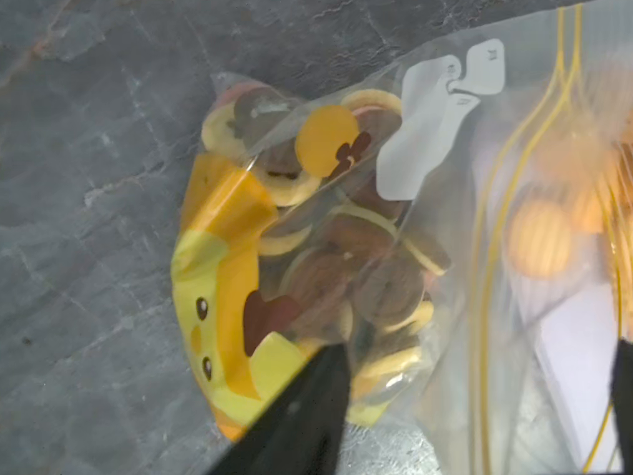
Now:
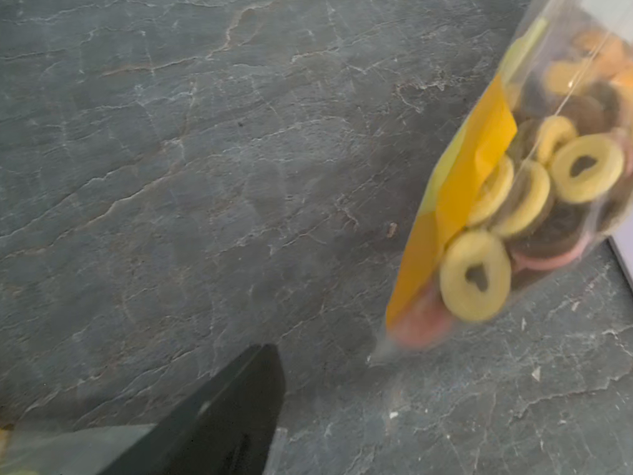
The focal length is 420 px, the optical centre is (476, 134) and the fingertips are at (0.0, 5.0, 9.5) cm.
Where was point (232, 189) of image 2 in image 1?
[48, 448]
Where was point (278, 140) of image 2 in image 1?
[100, 354]
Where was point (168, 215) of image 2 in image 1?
out of view
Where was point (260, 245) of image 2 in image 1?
out of view
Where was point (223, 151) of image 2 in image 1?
[11, 393]
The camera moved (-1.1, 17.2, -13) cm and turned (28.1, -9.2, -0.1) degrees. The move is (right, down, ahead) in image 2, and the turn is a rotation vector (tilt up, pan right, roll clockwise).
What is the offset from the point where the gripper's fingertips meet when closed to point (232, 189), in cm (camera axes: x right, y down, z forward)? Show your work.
Same point in image 1: (48, 448)
Lens distortion: small
Corrected for the turn = (48, 448) rotated by (-28.1, 9.2, 0.1) degrees = (-73, 858)
Shift in y = 858 - 189 = 669 px
Pixels from centre = 858 - 134 = 724 px
Depth = (focal length × move down - pixels from centre × move ahead) / shift = (420 × 17.2 - 724 × (-13)) / 669 = (7224 - (-9412)) / 669 = 16636 / 669 = 24.9 cm
Right of the camera = (x - centre x) × depth / focal length = (232 - 476) × 24.9 / 420 = -14.5 cm
Down from the camera = (y - centre y) × depth / focal length = (189 - 134) × 24.9 / 420 = 3.3 cm
From the fingertips = (right, down, depth) - fingertips = (-14.5, 3.3, 24.9) - (0.0, 5.0, 9.5) = (-14.5, -1.7, 15.4) cm
Between the fingers? no
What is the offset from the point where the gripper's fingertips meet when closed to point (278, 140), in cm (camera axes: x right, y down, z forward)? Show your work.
Same point in image 1: (100, 354)
Lens distortion: small
Corrected for the turn = (100, 354) rotated by (-28.1, 9.2, 0.1) degrees = (62, 665)
Shift in y = 665 - 140 = 525 px
Pixels from centre = 665 - 134 = 531 px
Depth = (focal length × move down - pixels from centre × move ahead) / shift = (420 × 17.2 - 531 × (-13)) / 525 = (7224 - (-6903)) / 525 = 14127 / 525 = 26.9 cm
Right of the camera = (x - centre x) × depth / focal length = (278 - 476) × 26.9 / 420 = -12.7 cm
Down from the camera = (y - centre y) × depth / focal length = (140 - 134) × 26.9 / 420 = 0.4 cm
From the fingertips = (right, down, depth) - fingertips = (-12.7, 0.4, 26.9) - (0.0, 5.0, 9.5) = (-12.7, -4.6, 17.4) cm
Between the fingers? no
